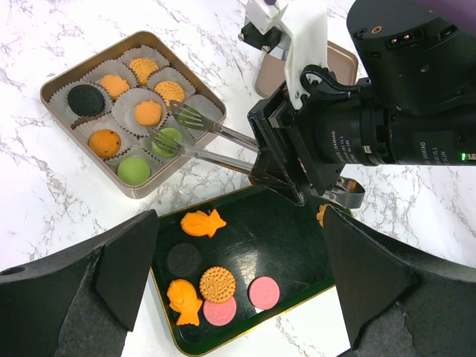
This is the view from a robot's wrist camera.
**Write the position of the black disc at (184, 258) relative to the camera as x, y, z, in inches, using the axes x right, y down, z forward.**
-3.1, 4.2, 15.3

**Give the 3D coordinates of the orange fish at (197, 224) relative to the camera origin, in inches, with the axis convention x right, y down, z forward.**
-2.4, 2.5, 15.7

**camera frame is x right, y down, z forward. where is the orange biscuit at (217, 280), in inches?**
-1.3, 5.4, 15.3

